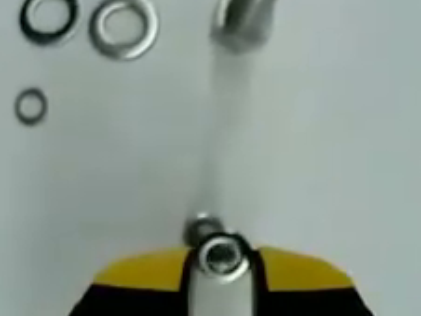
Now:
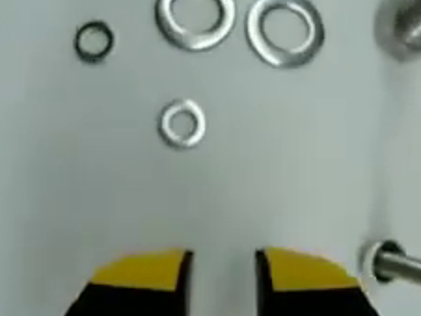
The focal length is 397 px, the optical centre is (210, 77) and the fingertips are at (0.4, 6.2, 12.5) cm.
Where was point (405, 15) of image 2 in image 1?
[231, 8]
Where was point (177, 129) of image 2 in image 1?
[30, 112]
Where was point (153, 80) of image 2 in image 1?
[15, 72]
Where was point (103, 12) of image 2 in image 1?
out of view
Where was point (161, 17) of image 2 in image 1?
[24, 20]
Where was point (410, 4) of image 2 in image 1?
out of view
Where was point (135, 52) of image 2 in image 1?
[4, 50]
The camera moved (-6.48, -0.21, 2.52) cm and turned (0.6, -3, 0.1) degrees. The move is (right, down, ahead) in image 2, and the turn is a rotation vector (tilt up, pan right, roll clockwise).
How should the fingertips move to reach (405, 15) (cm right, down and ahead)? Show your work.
Match in image 1: (231, 8)
Lens distortion: too large to triangulate
Depth by eye ≈ 15.8 cm
Right of the camera ≈ 8.6 cm
Down from the camera ≈ -2.7 cm
Offset = (right, down, depth) - fingertips = (8.6, -2.7, 15.8) - (0.4, 6.2, 12.5) = (8.2, -8.9, 3.3) cm
Between the fingers? no
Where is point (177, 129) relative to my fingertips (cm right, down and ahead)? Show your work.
Match in image 1: (30, 112)
Lens distortion: too large to triangulate
Depth by eye ≈ 15.6 cm
Right of the camera = (x - centre x) · depth / focal length = (177 - 210) · 15.6 / 397 = -1.3 cm
Down from the camera = (y - centre y) · depth / focal length = (129 - 77) · 15.6 / 397 = 2.0 cm
Offset = (right, down, depth) - fingertips = (-1.3, 2.0, 15.6) - (0.4, 6.2, 12.5) = (-1.7, -4.2, 3.1) cm
Between the fingers? no
